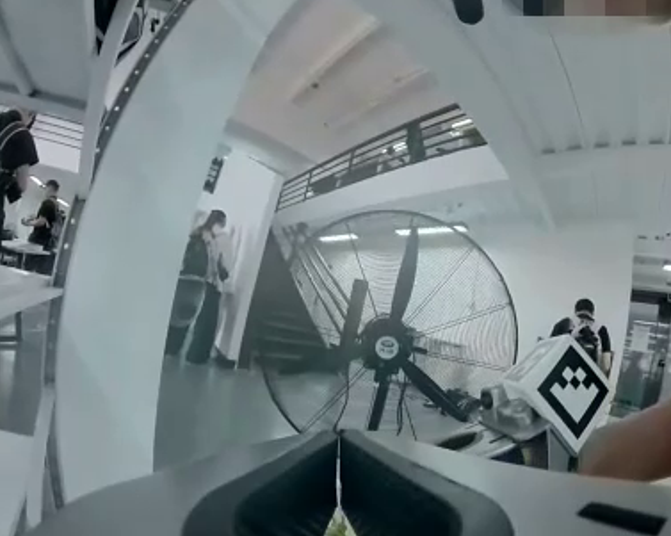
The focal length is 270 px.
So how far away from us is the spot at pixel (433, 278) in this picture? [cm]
Roughly 74.3 centimeters from the viewpoint.
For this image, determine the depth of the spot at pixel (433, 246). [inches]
The camera is 29.6 inches from the spot at pixel (433, 246).
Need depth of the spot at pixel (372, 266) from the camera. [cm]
That's 78.5 centimeters.
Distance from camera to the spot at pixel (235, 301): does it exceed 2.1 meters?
yes
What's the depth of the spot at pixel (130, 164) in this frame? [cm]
Somewhere near 45.2 centimeters.
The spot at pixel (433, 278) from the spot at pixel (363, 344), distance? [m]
~0.274 meters
